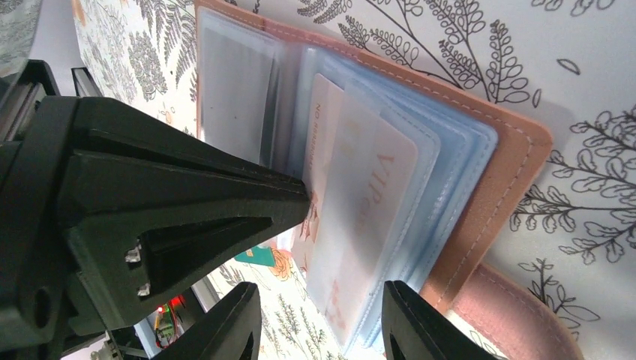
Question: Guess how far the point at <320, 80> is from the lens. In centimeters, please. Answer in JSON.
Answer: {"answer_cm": 10.5}

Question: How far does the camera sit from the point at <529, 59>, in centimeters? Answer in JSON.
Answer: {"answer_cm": 7.0}

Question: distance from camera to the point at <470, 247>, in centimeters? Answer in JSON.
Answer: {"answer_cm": 8.6}

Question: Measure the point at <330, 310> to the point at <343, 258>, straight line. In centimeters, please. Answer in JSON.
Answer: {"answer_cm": 2.7}

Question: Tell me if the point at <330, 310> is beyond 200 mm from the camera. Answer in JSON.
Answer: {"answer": false}

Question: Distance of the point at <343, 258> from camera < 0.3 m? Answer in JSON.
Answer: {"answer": true}

